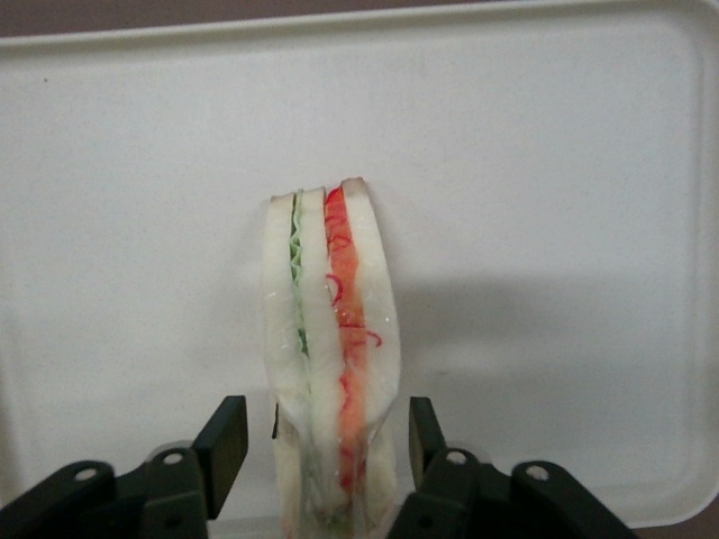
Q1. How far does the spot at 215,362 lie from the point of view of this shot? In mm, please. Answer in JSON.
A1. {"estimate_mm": 223}

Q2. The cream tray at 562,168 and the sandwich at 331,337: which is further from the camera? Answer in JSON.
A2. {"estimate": "cream tray"}

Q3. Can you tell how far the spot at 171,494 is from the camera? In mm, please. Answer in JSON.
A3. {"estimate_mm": 96}

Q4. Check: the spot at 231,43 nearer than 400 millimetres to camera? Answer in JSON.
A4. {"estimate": true}

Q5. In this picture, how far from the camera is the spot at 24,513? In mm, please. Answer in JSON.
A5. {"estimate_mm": 92}

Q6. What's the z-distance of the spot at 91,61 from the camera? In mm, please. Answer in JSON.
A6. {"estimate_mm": 202}

